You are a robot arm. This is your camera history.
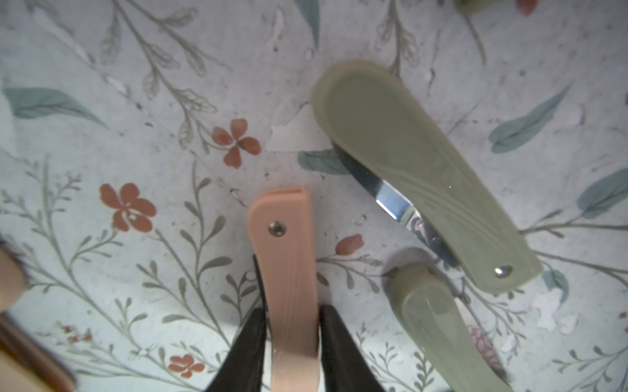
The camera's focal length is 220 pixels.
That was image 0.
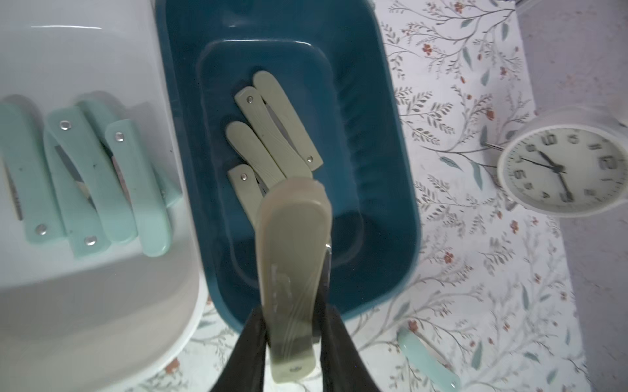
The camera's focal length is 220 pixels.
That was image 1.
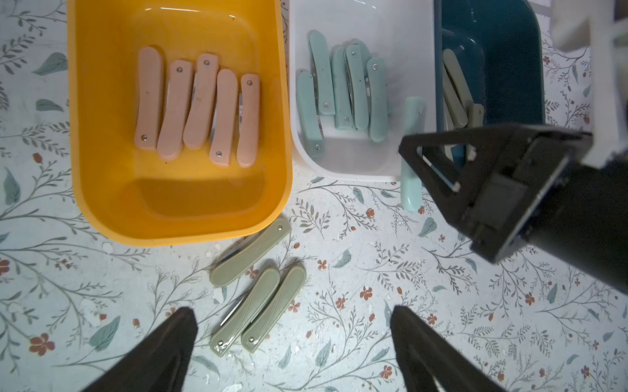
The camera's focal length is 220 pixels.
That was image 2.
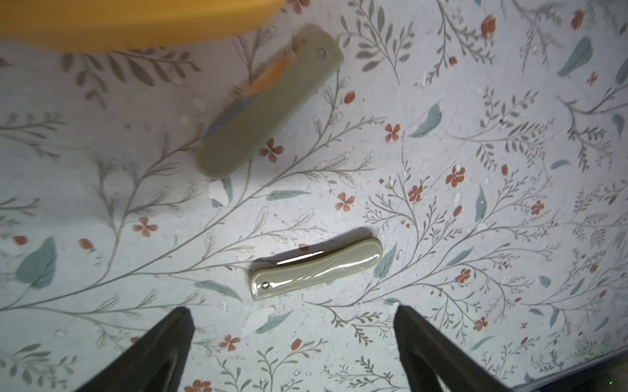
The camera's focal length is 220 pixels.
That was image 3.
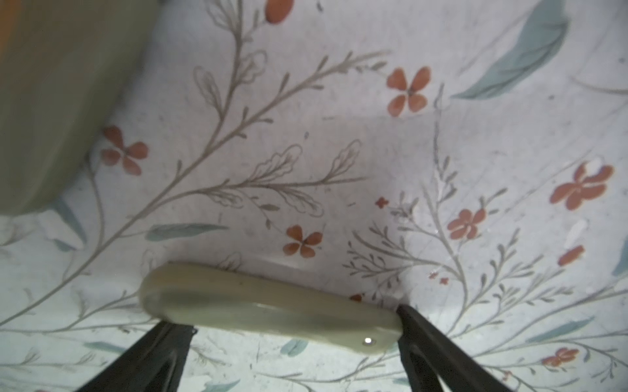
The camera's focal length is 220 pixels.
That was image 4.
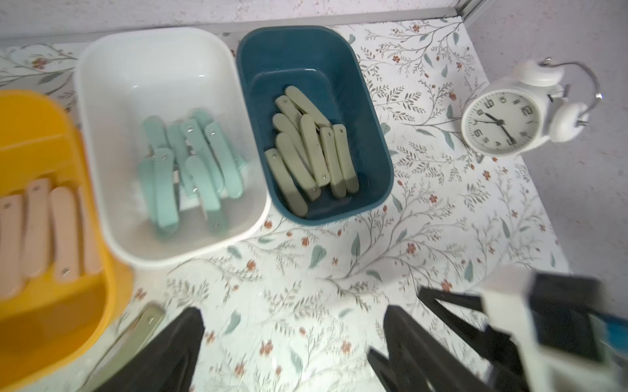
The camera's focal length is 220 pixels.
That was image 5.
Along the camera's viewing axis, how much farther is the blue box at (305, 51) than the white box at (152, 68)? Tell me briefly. By about 4.4 cm.
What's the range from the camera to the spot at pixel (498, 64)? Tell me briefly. Estimated at 46.7 cm.
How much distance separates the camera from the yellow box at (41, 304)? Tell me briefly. 23.5 cm.
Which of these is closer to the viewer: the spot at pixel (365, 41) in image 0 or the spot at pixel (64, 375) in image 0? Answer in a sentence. The spot at pixel (365, 41) in image 0 sits closer.
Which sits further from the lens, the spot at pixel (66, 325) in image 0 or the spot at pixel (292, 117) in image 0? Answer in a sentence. I think the spot at pixel (66, 325) in image 0.
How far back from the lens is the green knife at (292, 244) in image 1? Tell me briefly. Around 6.9 cm.
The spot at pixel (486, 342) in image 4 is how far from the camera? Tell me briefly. Somewhere near 10.1 cm.
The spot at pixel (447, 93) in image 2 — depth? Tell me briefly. Around 30.0 cm.
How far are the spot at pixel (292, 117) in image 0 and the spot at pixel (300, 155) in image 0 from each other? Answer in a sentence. My estimate is 1.2 cm.
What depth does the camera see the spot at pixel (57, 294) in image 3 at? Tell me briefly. Somewhere near 12.9 cm.
